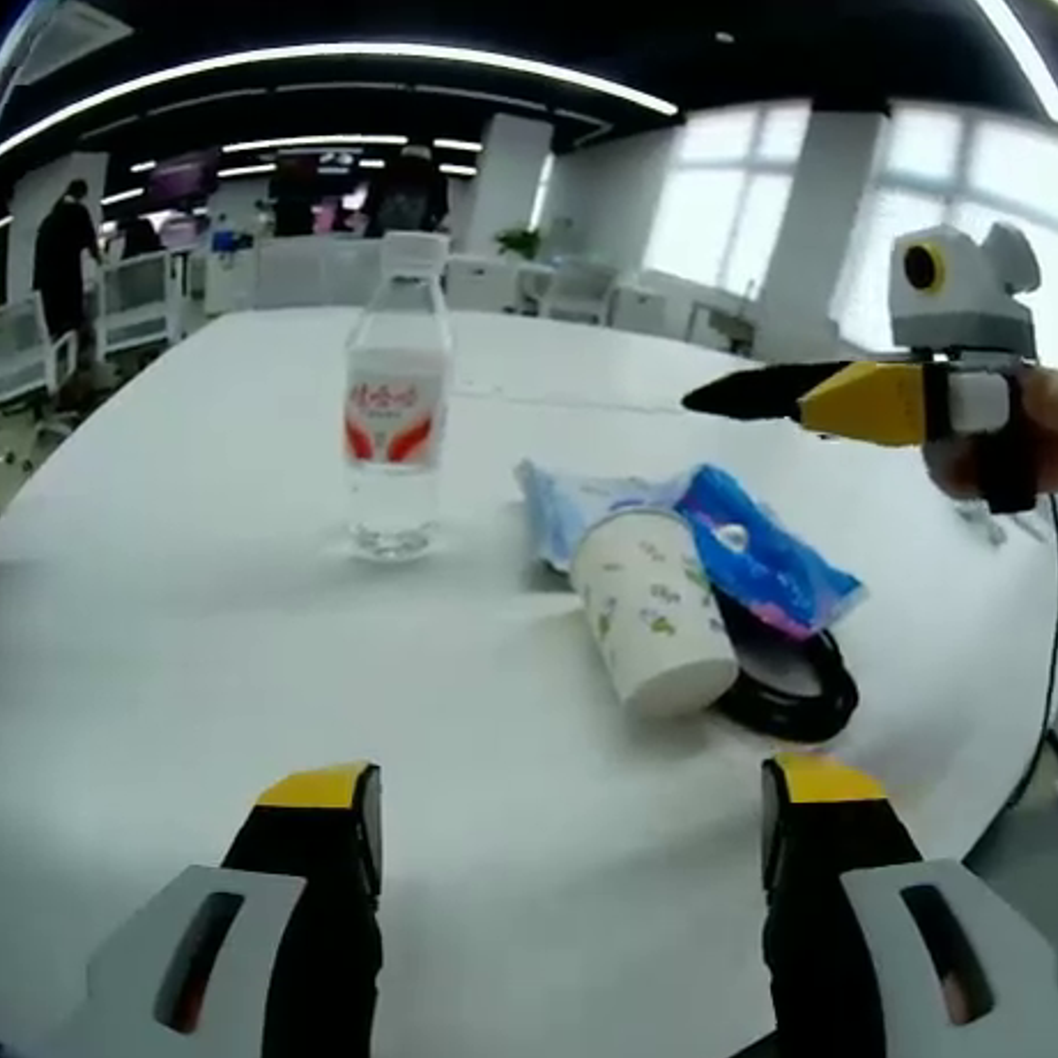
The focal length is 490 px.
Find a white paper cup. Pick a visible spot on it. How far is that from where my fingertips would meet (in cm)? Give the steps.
Where the fingertips would meet: pixel (546, 747), depth ≈ 12.4 cm
White paper cup: pixel (638, 578), depth ≈ 20.6 cm
Forward = object depth − fingertip depth = 20.6 − 12.4 = 8.2 cm
Right of the fingertips ≈ 3.8 cm
Down from the fingertips ≈ -4.2 cm
Distance = √(forward² + right² + down²) = √(8.2² + 3.8² + (-4.2)²) = 10.0 cm
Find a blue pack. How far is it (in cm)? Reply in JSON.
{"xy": [762, 566], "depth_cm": 27.6}
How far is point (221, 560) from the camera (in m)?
0.239
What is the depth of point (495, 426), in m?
0.455
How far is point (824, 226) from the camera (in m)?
2.158
